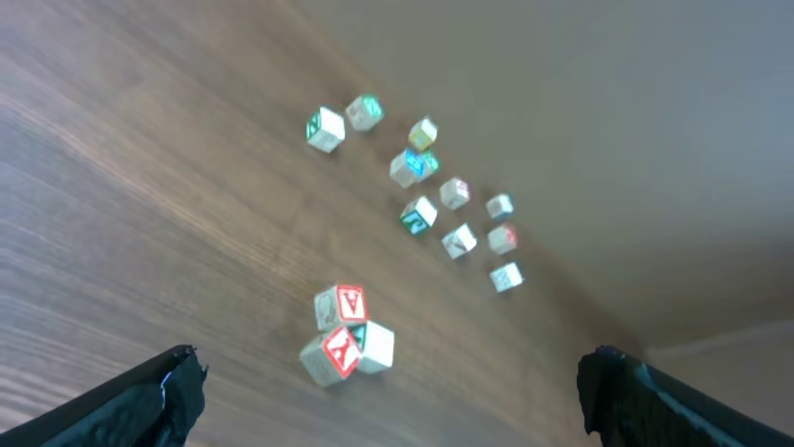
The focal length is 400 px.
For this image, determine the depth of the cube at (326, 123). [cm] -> 41
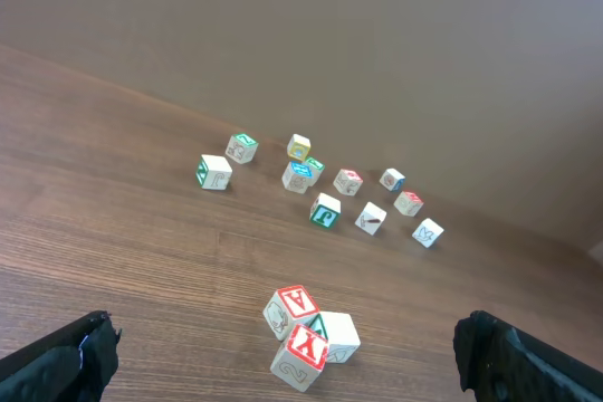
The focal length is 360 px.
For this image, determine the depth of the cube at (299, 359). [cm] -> 25
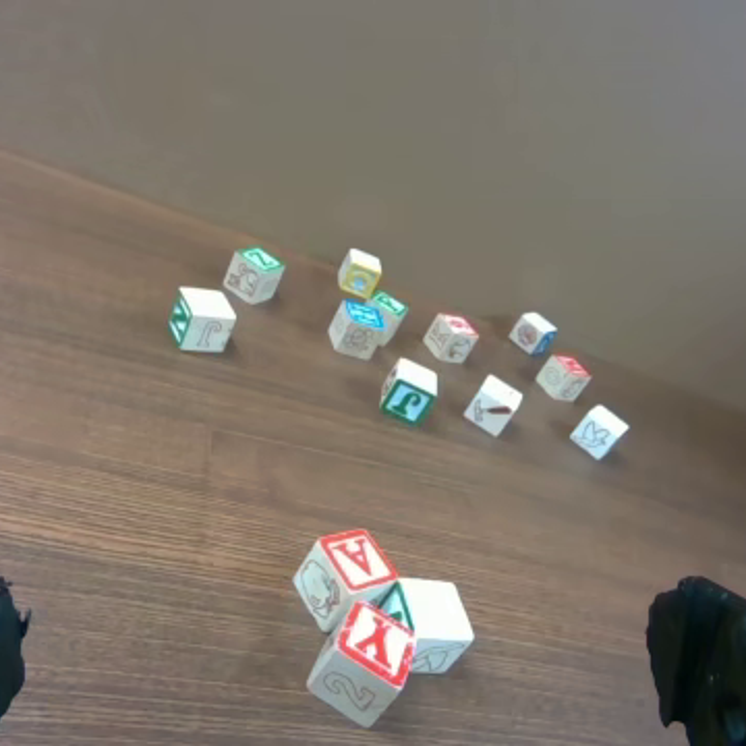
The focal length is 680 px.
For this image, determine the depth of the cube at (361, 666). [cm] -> 25
